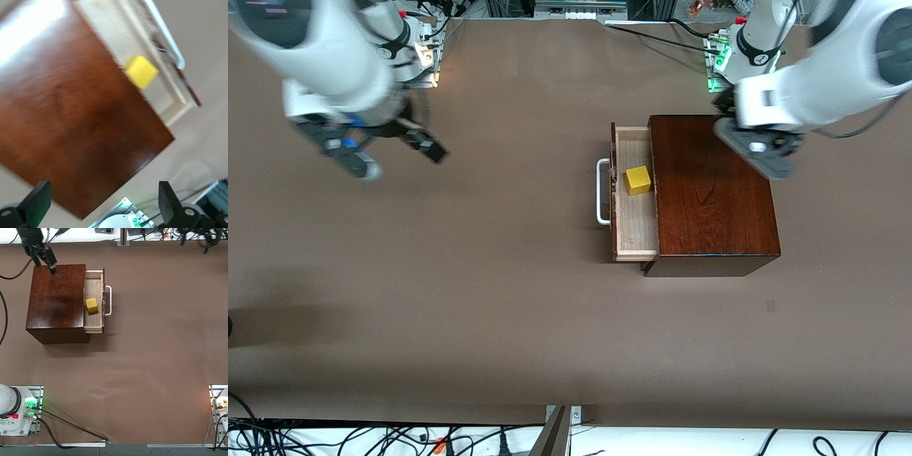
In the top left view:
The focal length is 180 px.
- Give the two-axis move, ignoring depth, that centers the gripper on the yellow block @ (142, 71).
- 6.1 centimetres to the right / 13.2 centimetres up
- how far till the fingertips are even with the yellow block @ (142, 71)
- 20.9 centimetres
